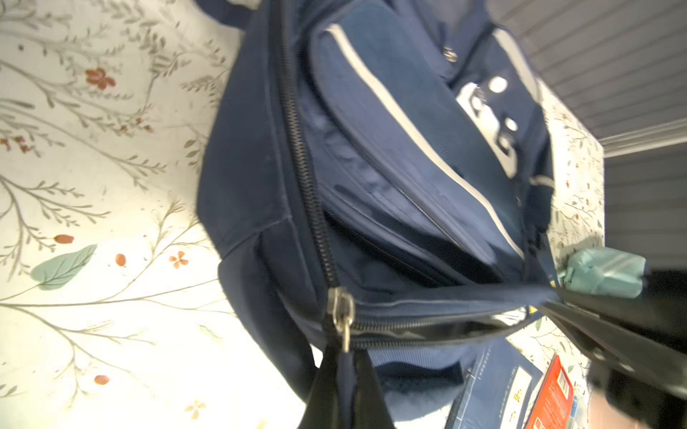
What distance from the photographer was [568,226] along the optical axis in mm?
511

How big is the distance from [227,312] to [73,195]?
12.4 cm

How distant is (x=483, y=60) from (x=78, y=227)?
39.3 cm

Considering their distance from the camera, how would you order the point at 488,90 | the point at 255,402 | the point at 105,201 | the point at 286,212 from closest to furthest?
the point at 286,212 → the point at 105,201 → the point at 255,402 → the point at 488,90

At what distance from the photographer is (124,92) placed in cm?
17.1

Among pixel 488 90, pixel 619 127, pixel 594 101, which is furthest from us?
pixel 619 127

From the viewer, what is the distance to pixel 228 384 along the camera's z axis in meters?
0.189

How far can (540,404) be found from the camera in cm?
39.6

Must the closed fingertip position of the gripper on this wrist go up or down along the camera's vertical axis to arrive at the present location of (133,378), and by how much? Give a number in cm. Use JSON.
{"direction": "down", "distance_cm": 5.3}

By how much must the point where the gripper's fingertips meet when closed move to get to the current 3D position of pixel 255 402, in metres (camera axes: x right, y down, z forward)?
(-0.071, 0.093, 0.103)

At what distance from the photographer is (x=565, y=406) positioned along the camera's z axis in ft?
1.410

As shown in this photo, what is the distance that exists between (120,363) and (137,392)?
0.073ft

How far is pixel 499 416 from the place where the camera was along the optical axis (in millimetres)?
336

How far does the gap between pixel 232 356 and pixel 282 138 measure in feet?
0.580

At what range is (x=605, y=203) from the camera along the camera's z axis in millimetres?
671

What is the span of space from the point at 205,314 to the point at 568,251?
2.157 ft

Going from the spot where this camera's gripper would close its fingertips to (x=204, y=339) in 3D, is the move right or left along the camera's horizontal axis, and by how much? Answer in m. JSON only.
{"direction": "left", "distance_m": 0.105}

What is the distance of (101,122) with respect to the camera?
6.45 inches

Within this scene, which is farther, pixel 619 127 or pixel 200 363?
pixel 619 127

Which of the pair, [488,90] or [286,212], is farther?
[488,90]

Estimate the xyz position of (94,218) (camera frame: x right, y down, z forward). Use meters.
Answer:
(-0.164, 0.002, 0.159)

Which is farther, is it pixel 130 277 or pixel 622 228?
pixel 622 228

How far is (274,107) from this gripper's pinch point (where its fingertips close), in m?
0.097

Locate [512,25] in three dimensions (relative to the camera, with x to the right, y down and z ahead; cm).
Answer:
(32.0, -33.3, 45.3)

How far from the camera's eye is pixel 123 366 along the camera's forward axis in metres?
0.160

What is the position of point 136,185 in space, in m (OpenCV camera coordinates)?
(-0.147, -0.019, 0.170)

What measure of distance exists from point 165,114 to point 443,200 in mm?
211
